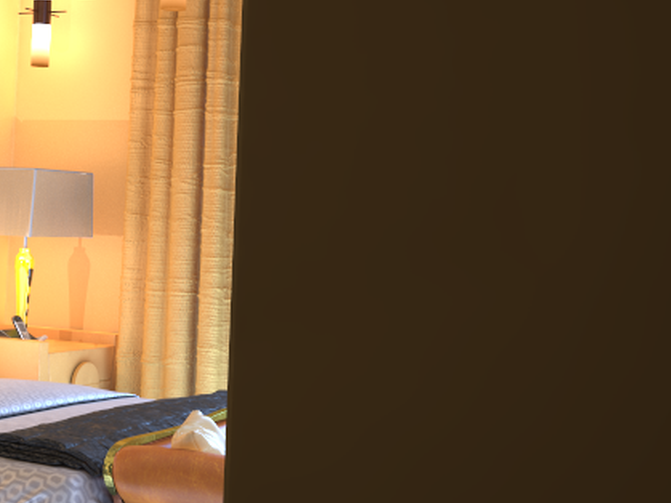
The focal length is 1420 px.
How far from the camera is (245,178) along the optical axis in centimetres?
102

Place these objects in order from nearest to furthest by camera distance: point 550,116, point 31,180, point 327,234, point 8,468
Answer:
1. point 550,116
2. point 327,234
3. point 8,468
4. point 31,180

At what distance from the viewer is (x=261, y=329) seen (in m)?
1.01

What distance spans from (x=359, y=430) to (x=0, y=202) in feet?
17.4

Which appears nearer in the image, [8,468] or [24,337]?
[8,468]

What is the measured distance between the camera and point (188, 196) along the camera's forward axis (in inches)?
246

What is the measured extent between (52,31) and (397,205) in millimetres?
6072

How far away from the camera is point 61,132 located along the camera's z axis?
22.2ft

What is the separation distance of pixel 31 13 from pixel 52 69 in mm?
319

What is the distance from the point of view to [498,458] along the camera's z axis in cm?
95

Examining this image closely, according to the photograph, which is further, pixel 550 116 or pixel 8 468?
pixel 8 468

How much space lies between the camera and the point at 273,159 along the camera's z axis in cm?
101

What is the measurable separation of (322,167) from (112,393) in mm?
4561

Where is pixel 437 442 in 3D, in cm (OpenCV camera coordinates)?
(7, 13, 96)

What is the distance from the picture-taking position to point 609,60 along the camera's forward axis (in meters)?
0.92

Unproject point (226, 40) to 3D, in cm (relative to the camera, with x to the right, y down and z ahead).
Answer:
(-47, -92, 619)

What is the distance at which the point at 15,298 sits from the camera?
687 centimetres

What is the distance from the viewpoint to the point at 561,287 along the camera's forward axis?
929 mm

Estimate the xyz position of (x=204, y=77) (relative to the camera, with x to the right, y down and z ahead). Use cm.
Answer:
(-58, -77, 628)

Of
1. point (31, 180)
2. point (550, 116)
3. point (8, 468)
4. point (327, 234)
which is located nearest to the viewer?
point (550, 116)

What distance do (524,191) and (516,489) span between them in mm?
190

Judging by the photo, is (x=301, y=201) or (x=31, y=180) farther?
(x=31, y=180)

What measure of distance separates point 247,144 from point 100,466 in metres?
3.09
